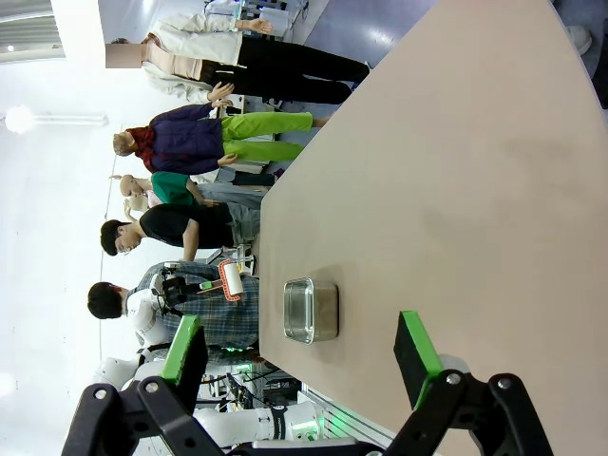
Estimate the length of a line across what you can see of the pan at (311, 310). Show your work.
Actual size: about 12.0 cm
Edges: (311, 278), (311, 344)
Size in the image = 344 - 278 = 66 px
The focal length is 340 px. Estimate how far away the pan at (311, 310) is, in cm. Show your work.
Depth = focal length * actual size / size in the image = 340 * 12.0 / 66 = 61.8 cm
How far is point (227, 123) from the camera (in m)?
2.656
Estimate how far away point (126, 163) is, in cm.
470.4
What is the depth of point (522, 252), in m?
0.281
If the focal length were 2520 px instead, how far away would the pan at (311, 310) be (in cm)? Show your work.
Depth = focal length * actual size / size in the image = 2520 * 12.0 / 66 = 458.2 cm
